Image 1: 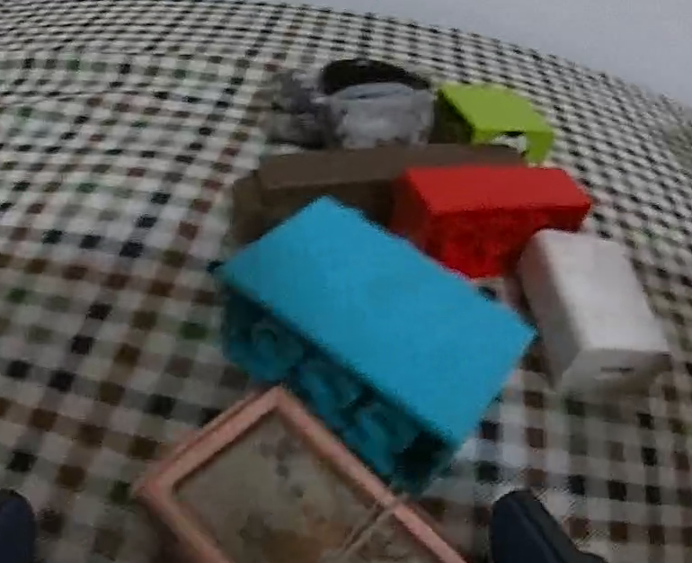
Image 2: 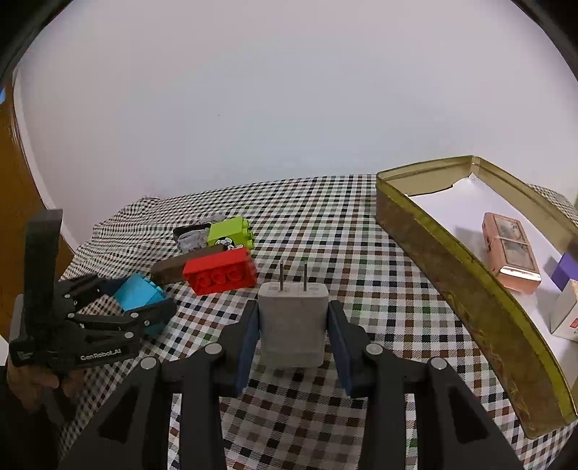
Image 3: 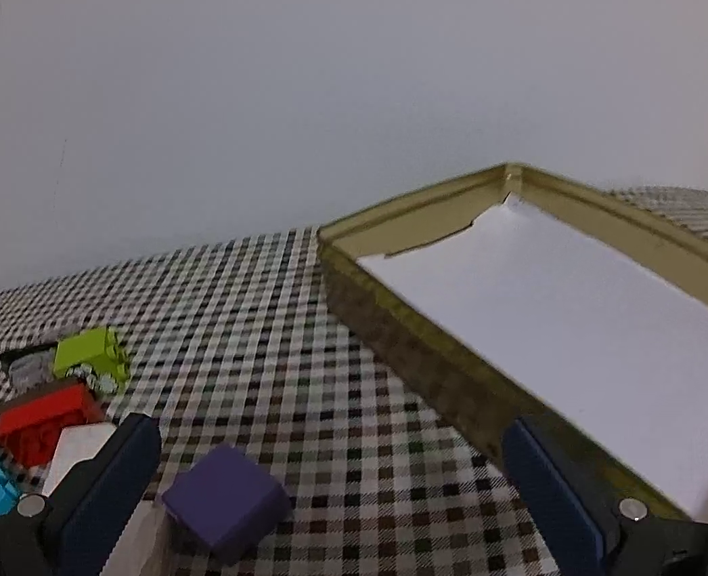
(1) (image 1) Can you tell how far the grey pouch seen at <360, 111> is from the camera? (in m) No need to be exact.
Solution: 0.19 metres.
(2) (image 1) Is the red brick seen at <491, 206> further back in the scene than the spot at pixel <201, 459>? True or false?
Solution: True.
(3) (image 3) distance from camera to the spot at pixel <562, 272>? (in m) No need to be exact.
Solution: 0.26 metres.
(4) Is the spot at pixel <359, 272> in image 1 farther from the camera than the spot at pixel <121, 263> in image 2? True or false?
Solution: False.
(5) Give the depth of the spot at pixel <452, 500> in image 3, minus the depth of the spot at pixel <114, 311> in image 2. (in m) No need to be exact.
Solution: -0.05 metres.
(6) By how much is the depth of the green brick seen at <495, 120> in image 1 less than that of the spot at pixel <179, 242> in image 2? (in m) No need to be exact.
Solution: 0.04 metres.
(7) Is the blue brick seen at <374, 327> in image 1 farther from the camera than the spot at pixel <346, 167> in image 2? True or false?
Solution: False.
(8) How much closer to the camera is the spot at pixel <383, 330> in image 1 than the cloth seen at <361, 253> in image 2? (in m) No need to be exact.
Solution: 0.08 metres.
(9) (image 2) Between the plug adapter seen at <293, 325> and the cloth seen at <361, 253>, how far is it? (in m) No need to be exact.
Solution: 0.11 metres.
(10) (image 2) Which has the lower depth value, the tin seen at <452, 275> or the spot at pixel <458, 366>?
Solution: The spot at pixel <458, 366>.
